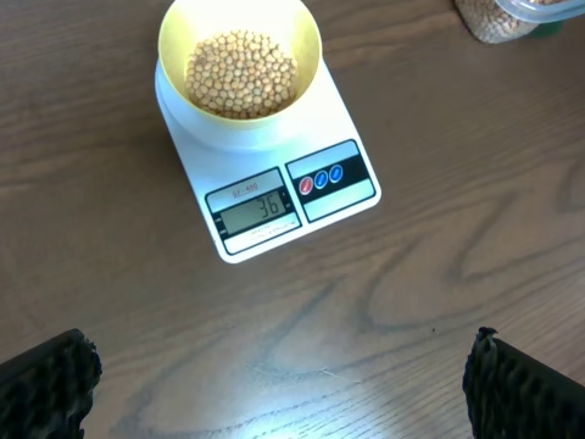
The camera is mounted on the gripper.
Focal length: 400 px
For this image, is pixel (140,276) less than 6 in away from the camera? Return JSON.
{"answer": false}
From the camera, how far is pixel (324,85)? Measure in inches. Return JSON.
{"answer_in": 13.9}
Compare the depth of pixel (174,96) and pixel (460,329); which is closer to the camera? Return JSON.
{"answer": "pixel (174,96)"}
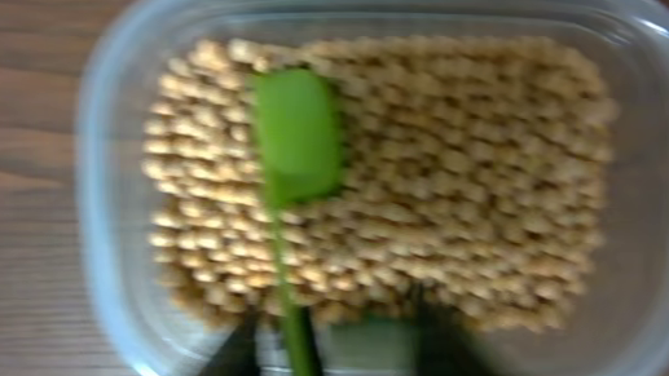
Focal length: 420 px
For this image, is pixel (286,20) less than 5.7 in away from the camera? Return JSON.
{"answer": true}
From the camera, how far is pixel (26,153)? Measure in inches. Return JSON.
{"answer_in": 6.9}
